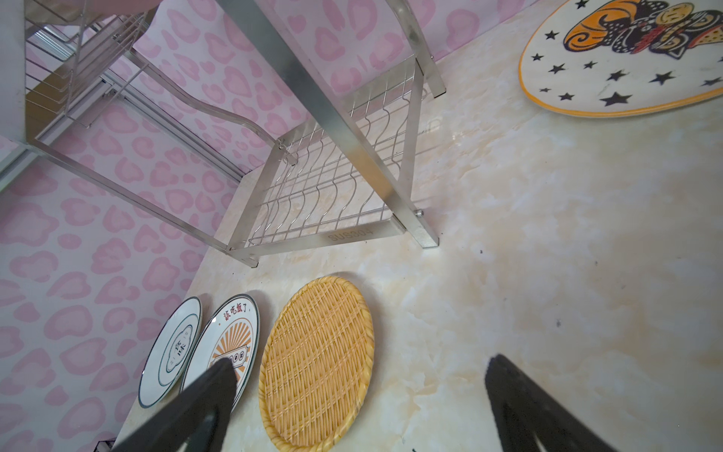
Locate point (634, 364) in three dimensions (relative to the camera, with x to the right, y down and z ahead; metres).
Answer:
(0.180, 0.083, 0.164)

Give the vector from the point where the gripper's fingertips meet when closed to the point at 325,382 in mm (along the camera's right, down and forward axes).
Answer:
(-37, 110, 186)

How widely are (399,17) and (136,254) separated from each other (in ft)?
2.64

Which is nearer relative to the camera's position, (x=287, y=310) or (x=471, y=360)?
(x=471, y=360)

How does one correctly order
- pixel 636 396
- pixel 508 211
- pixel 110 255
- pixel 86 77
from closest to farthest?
pixel 636 396
pixel 508 211
pixel 86 77
pixel 110 255

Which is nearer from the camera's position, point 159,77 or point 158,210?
point 158,210

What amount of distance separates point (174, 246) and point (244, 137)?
0.37 metres

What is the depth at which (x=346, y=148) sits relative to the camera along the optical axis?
198 mm

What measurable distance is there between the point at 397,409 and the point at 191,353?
42.4 cm

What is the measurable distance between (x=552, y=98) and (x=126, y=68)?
942 mm

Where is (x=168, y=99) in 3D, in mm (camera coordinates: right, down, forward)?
(-538, -339, 716)

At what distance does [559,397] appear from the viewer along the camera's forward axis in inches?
6.96

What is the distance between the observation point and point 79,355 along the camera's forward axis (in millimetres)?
571

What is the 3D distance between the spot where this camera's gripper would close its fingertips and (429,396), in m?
0.17

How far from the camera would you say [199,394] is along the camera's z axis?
75 mm

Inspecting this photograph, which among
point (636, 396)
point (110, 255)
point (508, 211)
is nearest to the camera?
point (636, 396)

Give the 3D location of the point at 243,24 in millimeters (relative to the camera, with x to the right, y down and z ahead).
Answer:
(-63, -104, 139)

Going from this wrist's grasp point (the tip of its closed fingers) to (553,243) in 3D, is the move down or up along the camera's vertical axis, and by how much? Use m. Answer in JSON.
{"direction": "up", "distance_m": 0.037}

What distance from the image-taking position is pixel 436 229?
0.30 metres

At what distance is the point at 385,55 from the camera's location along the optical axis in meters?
0.52

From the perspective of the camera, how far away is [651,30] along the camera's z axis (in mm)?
249

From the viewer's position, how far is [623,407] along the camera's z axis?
0.520 feet

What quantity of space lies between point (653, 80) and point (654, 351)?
219mm

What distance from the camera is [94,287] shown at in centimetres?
60.7

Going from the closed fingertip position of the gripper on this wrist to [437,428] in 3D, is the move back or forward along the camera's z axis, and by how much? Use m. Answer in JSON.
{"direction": "forward", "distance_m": 0.115}

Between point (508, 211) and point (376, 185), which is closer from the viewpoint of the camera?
point (376, 185)

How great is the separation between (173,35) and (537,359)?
836 millimetres
